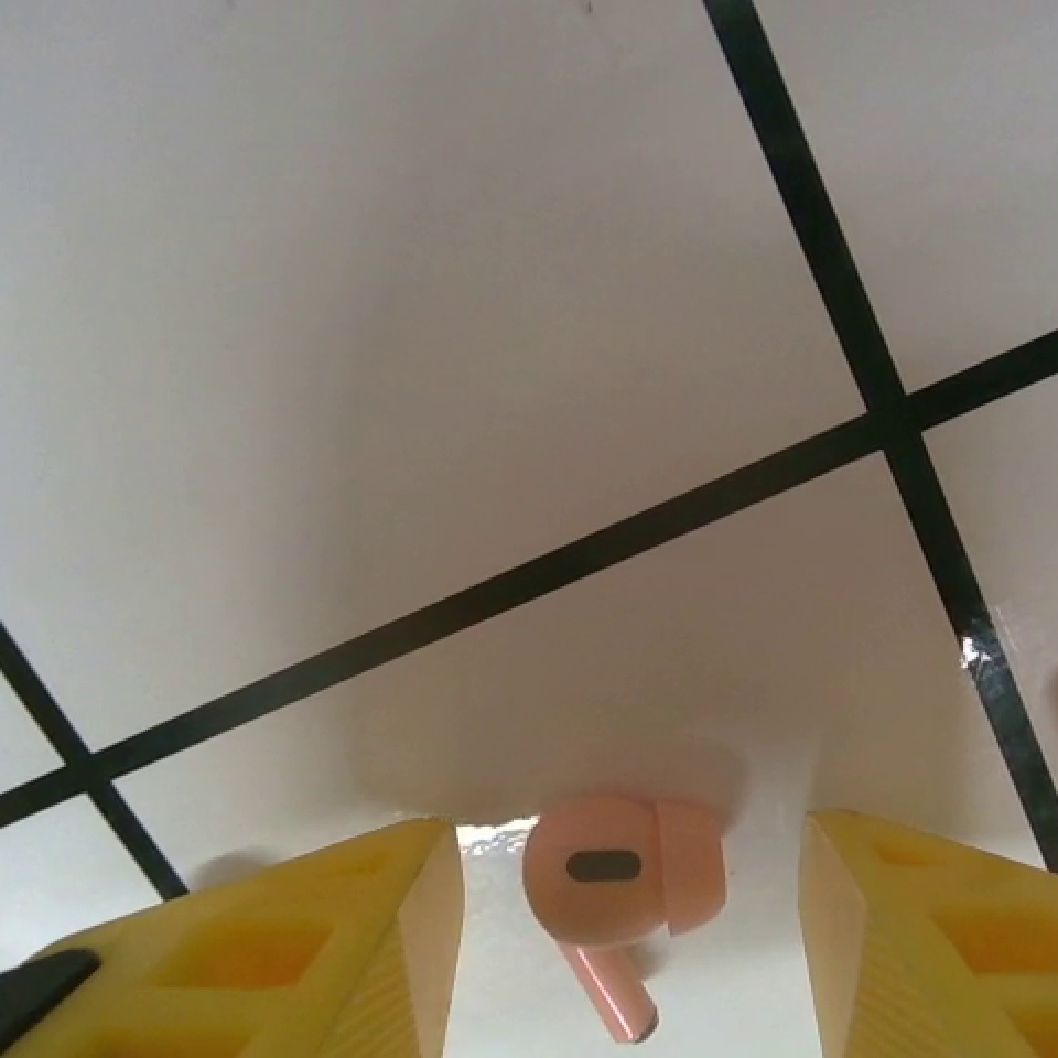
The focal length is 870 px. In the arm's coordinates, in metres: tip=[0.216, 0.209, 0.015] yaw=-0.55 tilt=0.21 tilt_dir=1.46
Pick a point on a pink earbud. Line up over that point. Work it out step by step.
Pink earbud: pixel (605, 865)
Going straight down, the gripper lands at: (629, 859)
Gap right in the picture: about -0.002 m
Gap up in the picture: about 0.002 m
Picture right, in the arm's axes = (cos(yaw), sin(yaw)) = (cos(-0.55), sin(-0.55)) = (0.853, -0.523)
Picture up, in the arm's axes = (-sin(yaw), cos(yaw)) = (0.523, 0.853)
Move = gap right * picture right + gap up * picture up = -0.002 * (0.853, -0.523) + 0.002 * (0.523, 0.853) = (-0.001, 0.003) m
New position = tip + move = (0.216, 0.209) + (-0.001, 0.003) = (0.215, 0.212) m
Distance to move = sqrt((-0.001)^2 + 0.003^2) = 0.003 m
Lined up before the move (within 0.02 m)? 0.003 < 0.02, so yes
